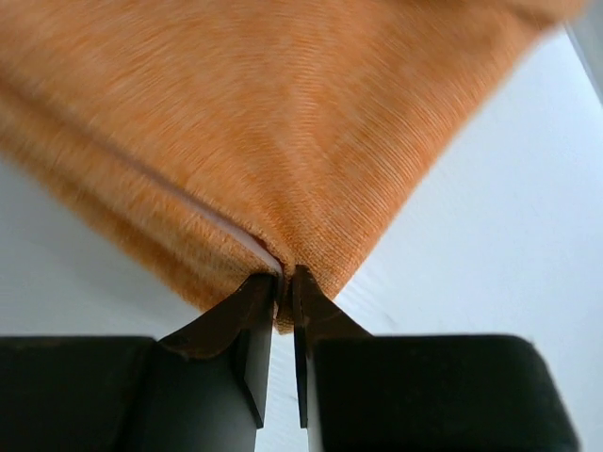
Q1. I'd like the distance from the camera to the placemat located at (284, 122). Roughly is fine.
A1. 6 inches

